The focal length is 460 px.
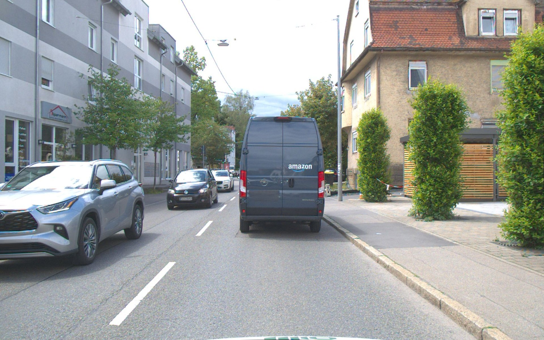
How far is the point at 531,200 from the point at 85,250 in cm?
753

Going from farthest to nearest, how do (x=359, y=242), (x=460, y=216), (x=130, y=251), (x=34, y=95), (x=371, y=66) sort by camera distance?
(x=371, y=66) → (x=34, y=95) → (x=460, y=216) → (x=359, y=242) → (x=130, y=251)

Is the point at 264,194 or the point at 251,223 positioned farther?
the point at 251,223

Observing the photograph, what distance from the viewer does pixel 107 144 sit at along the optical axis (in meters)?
22.6

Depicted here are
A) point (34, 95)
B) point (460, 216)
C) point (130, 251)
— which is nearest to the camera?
point (130, 251)

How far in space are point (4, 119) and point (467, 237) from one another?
17.1 meters

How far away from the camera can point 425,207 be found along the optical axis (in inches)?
496

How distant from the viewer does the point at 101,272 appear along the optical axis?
695 centimetres

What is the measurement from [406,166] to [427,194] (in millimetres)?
9393

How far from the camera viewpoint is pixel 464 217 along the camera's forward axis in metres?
12.6

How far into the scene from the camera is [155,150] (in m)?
29.8

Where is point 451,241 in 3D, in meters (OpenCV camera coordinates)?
(3.45, 1.40, 8.99)

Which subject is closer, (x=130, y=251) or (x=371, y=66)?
(x=130, y=251)

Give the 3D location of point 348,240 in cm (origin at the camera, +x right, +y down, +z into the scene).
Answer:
(162, 159, 1033)

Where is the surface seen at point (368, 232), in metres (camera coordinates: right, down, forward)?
(2.15, 1.45, 10.69)

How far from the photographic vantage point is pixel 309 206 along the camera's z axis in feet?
34.4

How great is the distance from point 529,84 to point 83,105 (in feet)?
72.5

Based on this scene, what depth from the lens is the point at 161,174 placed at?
1464 inches

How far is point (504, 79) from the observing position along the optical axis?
26.2 feet

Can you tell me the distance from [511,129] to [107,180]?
8305 mm

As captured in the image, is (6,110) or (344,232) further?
(6,110)

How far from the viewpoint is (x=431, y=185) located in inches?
506

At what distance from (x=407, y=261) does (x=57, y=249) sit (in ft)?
18.0
